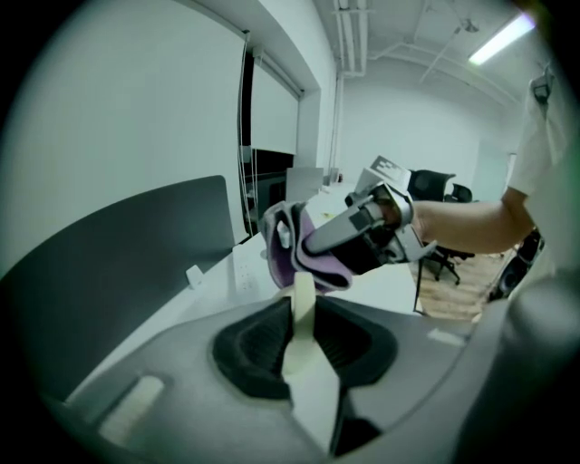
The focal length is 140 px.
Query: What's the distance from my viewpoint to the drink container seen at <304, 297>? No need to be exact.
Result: 0.10 metres
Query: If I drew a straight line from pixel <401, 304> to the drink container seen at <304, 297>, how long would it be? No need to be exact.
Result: 0.36 metres
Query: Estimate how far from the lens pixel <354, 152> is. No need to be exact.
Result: 2.07 metres
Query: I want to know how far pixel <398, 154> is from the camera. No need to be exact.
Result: 1.81 metres
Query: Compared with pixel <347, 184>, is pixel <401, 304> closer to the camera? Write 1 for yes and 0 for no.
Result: 1
